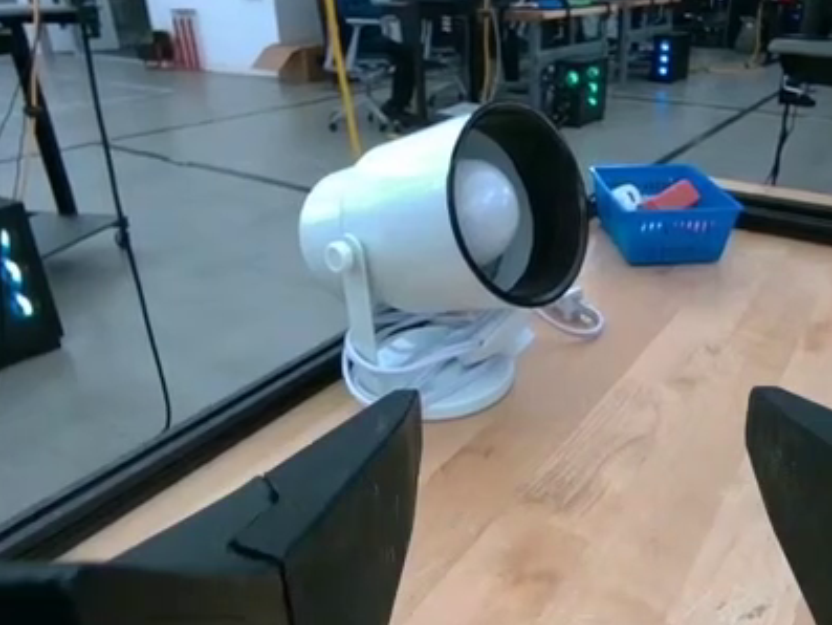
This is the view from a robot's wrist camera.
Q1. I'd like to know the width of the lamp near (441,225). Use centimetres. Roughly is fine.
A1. ~14 cm

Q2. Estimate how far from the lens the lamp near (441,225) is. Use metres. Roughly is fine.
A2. ~0.32 m

